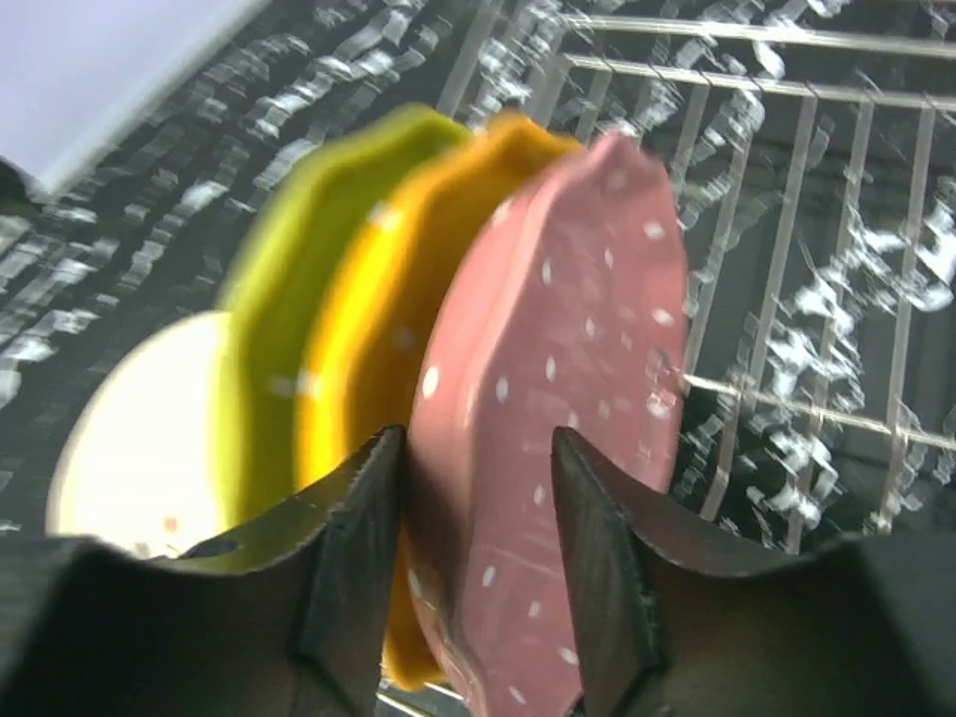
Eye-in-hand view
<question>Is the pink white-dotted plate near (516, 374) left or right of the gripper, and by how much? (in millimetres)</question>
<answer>Right by 9 millimetres.</answer>
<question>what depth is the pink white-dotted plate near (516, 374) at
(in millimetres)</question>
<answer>129 millimetres.</answer>
